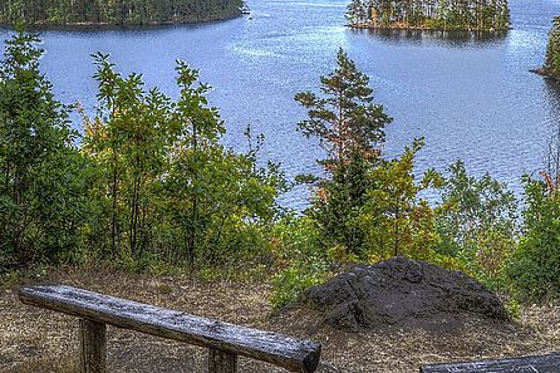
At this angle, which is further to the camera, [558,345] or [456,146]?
[456,146]

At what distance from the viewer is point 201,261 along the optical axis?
10885 millimetres

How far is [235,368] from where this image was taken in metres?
5.75

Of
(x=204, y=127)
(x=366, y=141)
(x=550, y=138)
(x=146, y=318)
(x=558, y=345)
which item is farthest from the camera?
(x=550, y=138)

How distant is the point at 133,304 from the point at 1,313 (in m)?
2.67

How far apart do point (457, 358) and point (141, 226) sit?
483 cm

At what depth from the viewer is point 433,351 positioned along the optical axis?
7572 mm

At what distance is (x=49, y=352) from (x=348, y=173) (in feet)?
21.3

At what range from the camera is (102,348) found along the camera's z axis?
646cm

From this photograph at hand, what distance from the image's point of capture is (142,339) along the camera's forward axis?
7726 millimetres

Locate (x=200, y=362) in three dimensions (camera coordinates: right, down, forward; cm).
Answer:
(-64, 143, 719)

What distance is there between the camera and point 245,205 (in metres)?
11.2

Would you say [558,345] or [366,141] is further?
[366,141]

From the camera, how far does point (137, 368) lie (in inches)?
276

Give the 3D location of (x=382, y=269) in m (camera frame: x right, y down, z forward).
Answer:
(1.03, 0.84, 8.68)

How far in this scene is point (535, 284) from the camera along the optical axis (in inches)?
412

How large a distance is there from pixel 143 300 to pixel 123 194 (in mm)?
2079

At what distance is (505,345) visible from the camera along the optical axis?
7.81 meters

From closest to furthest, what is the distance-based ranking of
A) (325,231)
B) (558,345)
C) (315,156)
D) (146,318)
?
1. (146,318)
2. (558,345)
3. (325,231)
4. (315,156)

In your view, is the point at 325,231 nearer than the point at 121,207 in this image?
No

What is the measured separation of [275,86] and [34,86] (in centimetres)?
4220

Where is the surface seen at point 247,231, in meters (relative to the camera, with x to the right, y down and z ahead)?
(-0.41, 0.59, 11.36)

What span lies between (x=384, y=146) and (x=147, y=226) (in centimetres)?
2561
